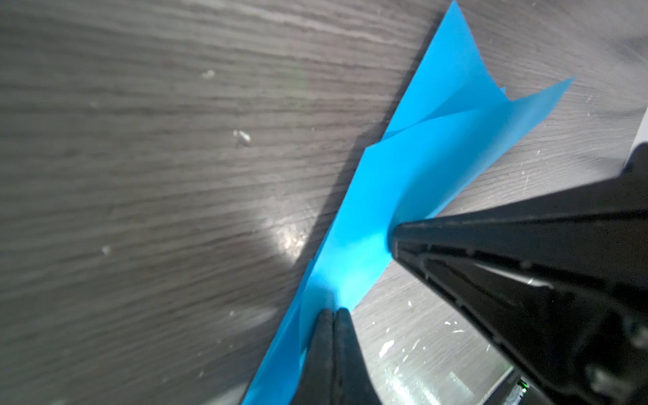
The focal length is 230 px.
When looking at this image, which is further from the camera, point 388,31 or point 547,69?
point 547,69

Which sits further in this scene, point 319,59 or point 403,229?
point 403,229

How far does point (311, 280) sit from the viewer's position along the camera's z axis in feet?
0.276

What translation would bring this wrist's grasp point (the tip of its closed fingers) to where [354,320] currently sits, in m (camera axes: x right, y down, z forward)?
(0.012, 0.005, 0.014)

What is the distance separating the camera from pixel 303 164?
73 mm

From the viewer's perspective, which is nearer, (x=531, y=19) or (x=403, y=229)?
(x=403, y=229)

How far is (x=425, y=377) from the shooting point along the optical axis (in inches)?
6.76

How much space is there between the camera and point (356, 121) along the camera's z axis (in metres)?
0.079

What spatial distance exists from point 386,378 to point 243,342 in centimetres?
10.7

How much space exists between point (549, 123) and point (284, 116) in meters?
0.203

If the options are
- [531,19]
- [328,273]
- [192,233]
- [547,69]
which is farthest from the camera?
[547,69]

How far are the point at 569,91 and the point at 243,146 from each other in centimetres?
23.8

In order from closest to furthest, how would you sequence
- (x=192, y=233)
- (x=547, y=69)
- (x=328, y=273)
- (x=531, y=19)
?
(x=192, y=233) → (x=328, y=273) → (x=531, y=19) → (x=547, y=69)

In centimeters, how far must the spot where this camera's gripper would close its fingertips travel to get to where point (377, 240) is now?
3.8

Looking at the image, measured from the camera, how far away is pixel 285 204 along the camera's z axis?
2.88 inches

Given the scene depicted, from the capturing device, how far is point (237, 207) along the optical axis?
0.066 metres

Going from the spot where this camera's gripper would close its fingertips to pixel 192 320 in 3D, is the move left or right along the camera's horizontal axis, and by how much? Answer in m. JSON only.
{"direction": "left", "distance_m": 0.041}

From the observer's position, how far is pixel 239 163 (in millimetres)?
63

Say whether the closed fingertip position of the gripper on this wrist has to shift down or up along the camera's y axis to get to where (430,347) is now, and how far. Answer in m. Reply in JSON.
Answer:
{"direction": "down", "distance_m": 0.052}

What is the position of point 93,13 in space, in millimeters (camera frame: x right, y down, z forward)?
(-45, -32, 42)

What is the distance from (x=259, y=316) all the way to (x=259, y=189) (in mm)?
43

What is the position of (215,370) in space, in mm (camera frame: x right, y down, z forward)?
(-39, 56, 76)

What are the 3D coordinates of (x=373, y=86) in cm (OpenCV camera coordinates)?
(1.5, -3.5, 7.9)

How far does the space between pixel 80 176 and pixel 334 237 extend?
0.068 meters

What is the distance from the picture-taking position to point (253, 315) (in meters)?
0.078

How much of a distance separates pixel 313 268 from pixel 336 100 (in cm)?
5.6

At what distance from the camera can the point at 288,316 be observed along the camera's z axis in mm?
85
